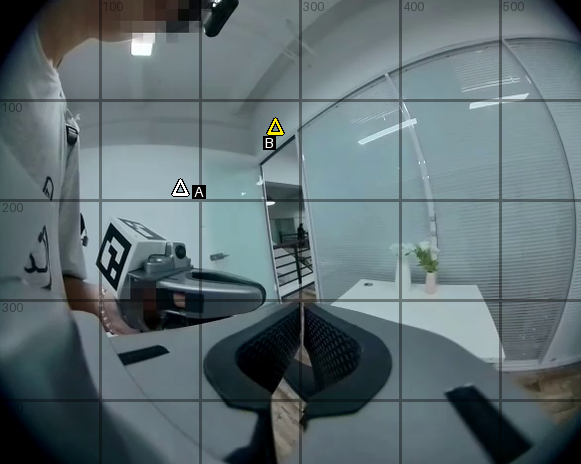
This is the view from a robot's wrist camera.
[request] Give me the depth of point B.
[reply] roughly 5.5 ft
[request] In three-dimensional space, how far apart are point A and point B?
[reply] roughly 4.4 ft
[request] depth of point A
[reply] roughly 4.9 ft
